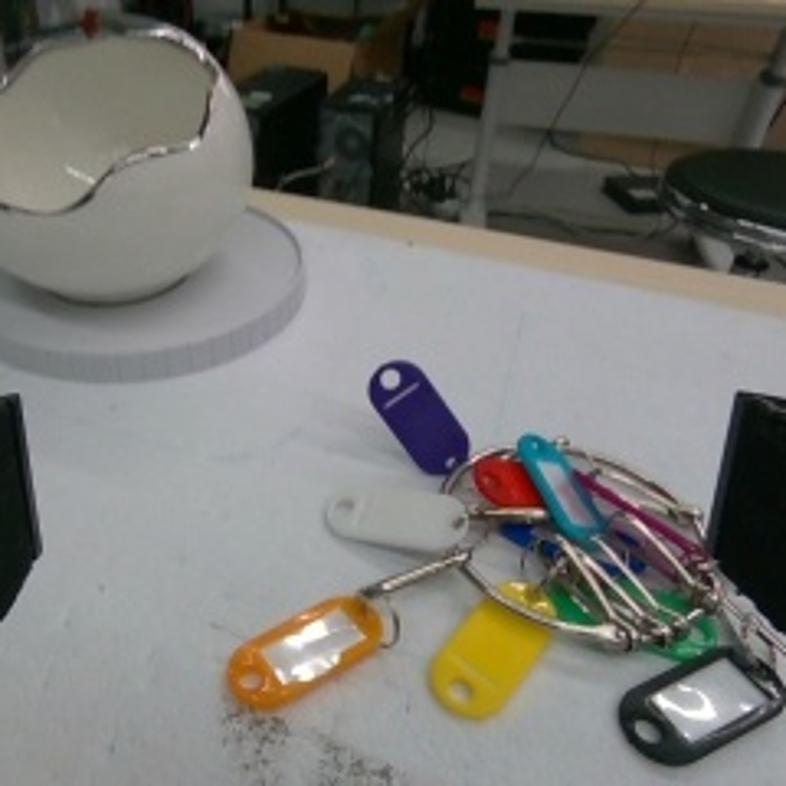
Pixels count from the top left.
How much is the width of the purple tag located at <407, 401> (mm)? Format: JSON -> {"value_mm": 21}
So which is further, the white tag located at <407, 519> or the yellow tag located at <479, 666>? Format: JSON -> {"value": "white tag"}
What would a ruler say the white tag located at <407, 519> is, lengthwise (mm)? Format: JSON -> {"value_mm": 47}
Report the point-to-point distance between the white tag located at <407, 519> and the purple tag located at <407, 401>. Answer in mm. Format: JSON -> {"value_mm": 43}
Find the depth of the purple tag located at <407, 401>. Answer in mm. Format: JSON -> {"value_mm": 252}
